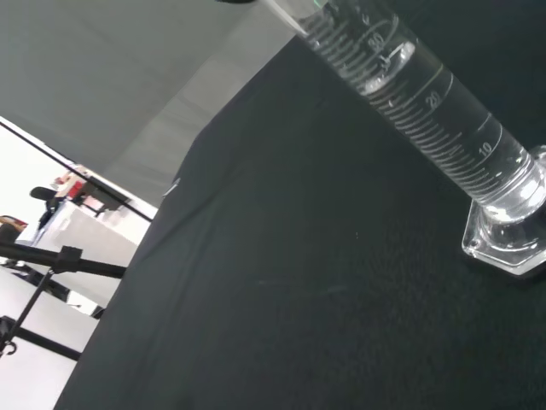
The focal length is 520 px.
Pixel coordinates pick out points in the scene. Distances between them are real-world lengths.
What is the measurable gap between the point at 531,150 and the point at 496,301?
0.075 meters

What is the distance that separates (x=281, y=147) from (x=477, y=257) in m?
0.333

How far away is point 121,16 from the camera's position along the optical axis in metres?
1.828

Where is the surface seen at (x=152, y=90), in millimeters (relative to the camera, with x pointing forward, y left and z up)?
(2059, 484, 456)

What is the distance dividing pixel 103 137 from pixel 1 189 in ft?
15.813

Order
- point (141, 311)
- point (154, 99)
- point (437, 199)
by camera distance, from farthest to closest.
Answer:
1. point (154, 99)
2. point (141, 311)
3. point (437, 199)

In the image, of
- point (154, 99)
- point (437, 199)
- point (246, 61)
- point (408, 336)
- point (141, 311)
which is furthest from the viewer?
point (154, 99)

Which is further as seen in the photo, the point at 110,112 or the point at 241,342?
the point at 110,112

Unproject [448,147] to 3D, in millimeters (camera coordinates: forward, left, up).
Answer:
(189, -62, 21)

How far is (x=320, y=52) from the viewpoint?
17.8 cm

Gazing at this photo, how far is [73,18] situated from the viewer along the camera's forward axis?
185.5 cm

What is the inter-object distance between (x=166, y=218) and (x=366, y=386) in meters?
0.565

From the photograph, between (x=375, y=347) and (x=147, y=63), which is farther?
(x=147, y=63)

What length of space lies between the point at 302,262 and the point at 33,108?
7.183 feet

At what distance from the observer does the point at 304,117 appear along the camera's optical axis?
53.1 centimetres

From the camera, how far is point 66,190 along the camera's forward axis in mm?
5964

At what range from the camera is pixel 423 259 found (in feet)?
0.823

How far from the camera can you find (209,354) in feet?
1.225

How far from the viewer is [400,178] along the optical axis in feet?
1.022

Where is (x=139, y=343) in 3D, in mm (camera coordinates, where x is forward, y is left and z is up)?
(510, 132, -134)

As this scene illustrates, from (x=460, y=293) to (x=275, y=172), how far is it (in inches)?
11.67

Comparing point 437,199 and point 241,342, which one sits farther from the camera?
point 241,342

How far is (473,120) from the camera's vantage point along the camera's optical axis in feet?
0.607
